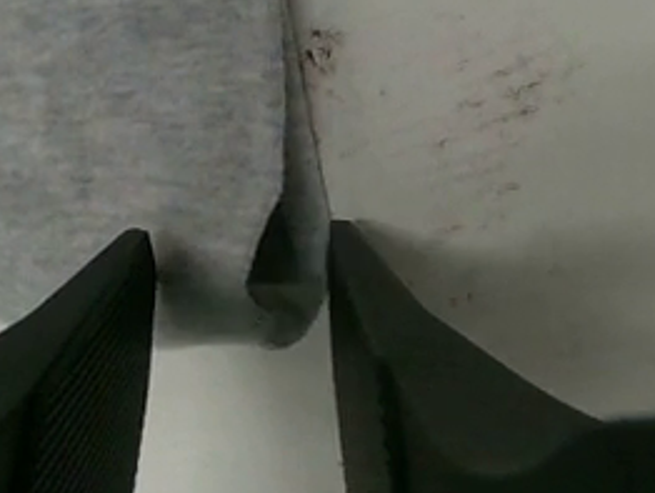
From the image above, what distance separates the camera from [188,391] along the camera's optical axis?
183mm

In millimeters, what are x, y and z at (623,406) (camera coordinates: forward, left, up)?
(136, -39, -21)

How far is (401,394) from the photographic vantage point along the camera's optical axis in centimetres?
8.7

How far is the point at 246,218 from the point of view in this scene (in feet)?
0.513

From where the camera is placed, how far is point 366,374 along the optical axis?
9.8 cm

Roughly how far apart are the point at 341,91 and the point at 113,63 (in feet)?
0.153

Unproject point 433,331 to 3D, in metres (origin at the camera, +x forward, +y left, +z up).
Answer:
(0.103, -0.011, -0.008)

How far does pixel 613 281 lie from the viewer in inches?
5.16

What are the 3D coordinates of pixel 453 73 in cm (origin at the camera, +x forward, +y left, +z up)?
(13.5, -1.7, 2.4)

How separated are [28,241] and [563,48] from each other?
4.53 inches

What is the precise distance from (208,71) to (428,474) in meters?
0.106

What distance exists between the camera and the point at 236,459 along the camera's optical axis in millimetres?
181

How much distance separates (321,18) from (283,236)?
0.114 ft

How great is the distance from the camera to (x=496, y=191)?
0.449 feet

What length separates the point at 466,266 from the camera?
0.143 meters

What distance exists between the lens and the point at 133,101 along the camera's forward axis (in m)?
0.167

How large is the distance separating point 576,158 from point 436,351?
1.73 inches

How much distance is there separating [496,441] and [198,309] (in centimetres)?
9.9
